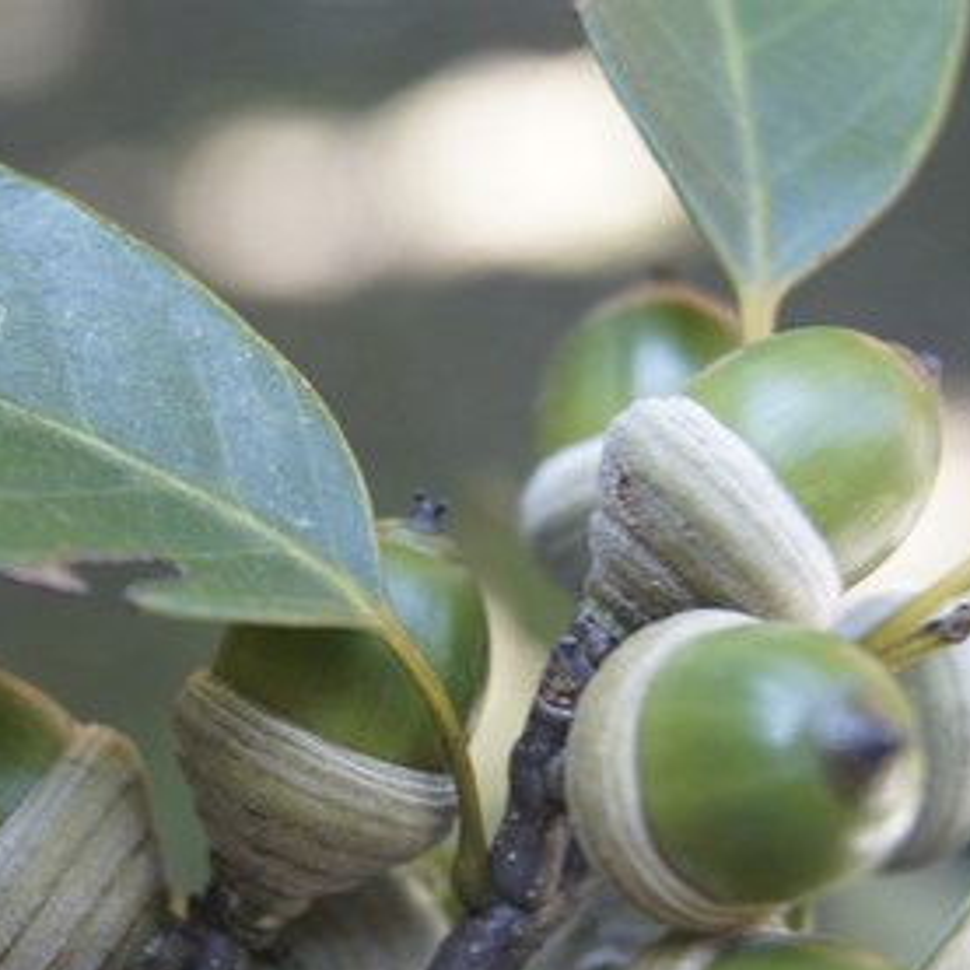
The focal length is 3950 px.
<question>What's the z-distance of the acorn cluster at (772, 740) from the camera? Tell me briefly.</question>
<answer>About 20.0 centimetres.</answer>
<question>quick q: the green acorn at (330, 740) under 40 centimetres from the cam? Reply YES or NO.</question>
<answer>YES</answer>
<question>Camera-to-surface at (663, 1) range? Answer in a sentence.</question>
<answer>Its depth is about 24.4 centimetres.</answer>
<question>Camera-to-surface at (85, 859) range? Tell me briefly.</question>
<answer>Around 21.6 centimetres.</answer>
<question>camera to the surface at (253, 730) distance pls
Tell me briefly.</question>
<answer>Depth: 21.3 centimetres.</answer>
